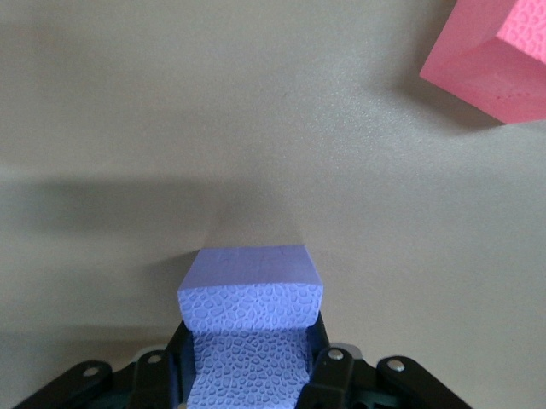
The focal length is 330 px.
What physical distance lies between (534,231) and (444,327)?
0.259 ft

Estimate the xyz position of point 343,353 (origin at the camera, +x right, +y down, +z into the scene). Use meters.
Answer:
(0.024, 0.052, 0.115)

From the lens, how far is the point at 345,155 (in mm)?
184

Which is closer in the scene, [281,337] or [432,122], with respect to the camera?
[281,337]

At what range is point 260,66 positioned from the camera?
175mm

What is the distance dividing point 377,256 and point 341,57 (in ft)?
0.374

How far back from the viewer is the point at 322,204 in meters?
0.188

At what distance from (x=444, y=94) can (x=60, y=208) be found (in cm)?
22.1

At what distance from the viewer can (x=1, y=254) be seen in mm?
184

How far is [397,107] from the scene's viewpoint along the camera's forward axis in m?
0.181

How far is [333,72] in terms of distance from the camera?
0.580 feet

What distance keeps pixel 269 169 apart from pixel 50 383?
13.0 cm

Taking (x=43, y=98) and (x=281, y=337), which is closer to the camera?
(x=281, y=337)

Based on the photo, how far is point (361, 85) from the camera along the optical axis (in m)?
0.178

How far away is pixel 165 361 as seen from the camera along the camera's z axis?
0.112 meters

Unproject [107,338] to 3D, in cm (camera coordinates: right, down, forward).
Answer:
(-9.9, 7.9, 19.5)

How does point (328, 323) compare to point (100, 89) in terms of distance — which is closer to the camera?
point (100, 89)

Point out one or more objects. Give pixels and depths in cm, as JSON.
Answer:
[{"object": "purple block", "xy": [250, 328], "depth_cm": 13.8}]
